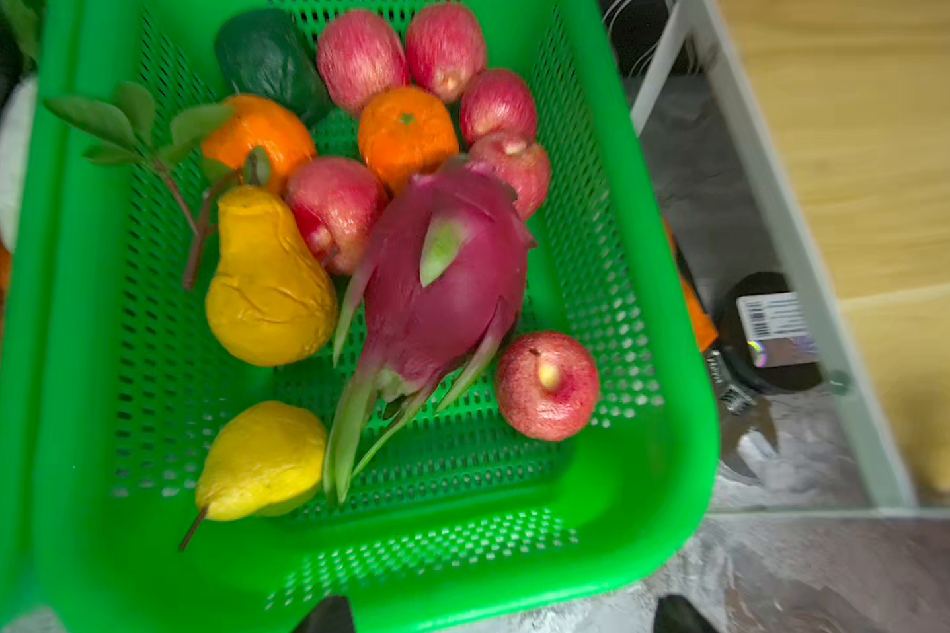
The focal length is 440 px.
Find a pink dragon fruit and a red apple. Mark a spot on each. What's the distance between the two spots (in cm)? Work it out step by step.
Pink dragon fruit: pixel (440, 278), depth ≈ 21.0 cm
Red apple: pixel (546, 374), depth ≈ 23.7 cm
Gap across the image ≈ 6.7 cm
Depth gap = 23.7 − 21.0 = 2.7 cm
Total distance = √(gap across the image² + depth gap²) = √(6.7² + 2.7²) = 7.2 cm
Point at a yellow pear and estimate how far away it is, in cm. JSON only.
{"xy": [273, 298], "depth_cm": 22.1}
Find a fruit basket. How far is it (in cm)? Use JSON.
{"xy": [145, 402], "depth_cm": 19.3}
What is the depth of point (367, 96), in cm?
28.5
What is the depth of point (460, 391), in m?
0.226
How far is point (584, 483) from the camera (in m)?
0.254
